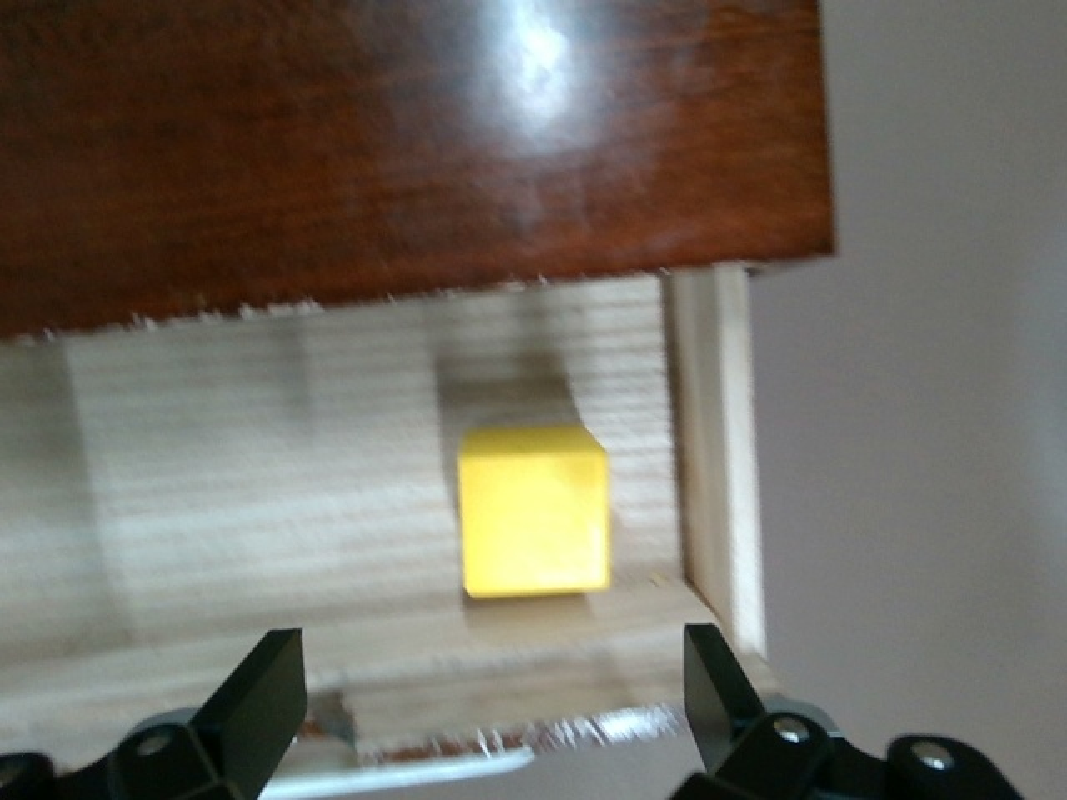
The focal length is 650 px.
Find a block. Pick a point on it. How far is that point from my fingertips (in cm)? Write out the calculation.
Where the fingertips would meet: at (495, 637), depth ~ 16.4 cm
Block: at (536, 515), depth ~ 21.3 cm
Ahead = object depth - fingertip depth = 21.3 - 16.4 = 4.9 cm
Right of the fingertips ~ 1.0 cm
Down from the fingertips ~ -2.2 cm
Straight-line distance = sqrt(ahead**2 + right**2 + down**2) = sqrt(4.9**2 + 1.0**2 + (-2.2)**2) = 5.5 cm
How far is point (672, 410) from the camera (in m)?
0.26
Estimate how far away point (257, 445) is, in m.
0.25
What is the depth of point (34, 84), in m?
0.16
